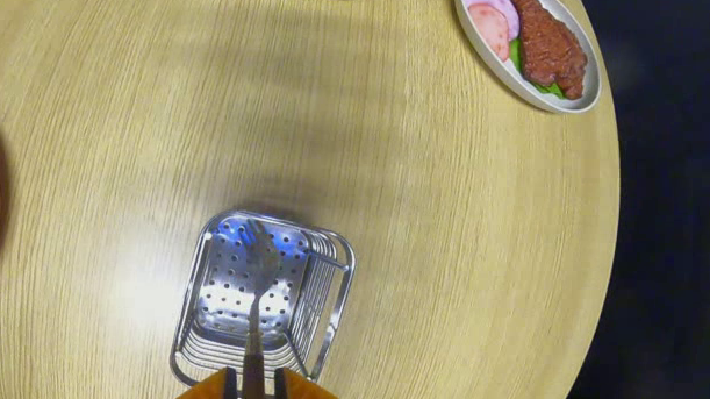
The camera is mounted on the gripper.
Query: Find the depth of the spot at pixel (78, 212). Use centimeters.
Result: 22.2 cm
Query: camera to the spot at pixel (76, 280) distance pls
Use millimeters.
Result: 217 mm
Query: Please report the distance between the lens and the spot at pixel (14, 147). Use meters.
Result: 0.207 m
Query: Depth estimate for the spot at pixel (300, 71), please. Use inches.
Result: 11.1 in
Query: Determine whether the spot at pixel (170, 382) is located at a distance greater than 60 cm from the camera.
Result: No
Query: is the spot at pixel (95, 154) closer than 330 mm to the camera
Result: Yes
